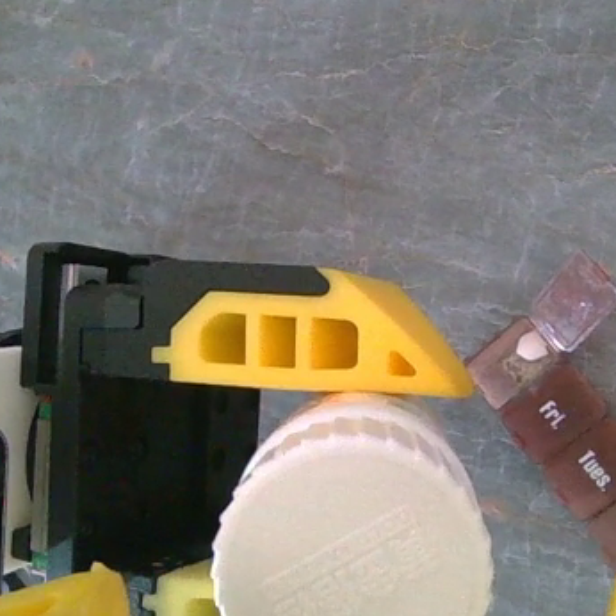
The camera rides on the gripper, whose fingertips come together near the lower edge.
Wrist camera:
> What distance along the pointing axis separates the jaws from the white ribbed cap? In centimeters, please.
0.6cm
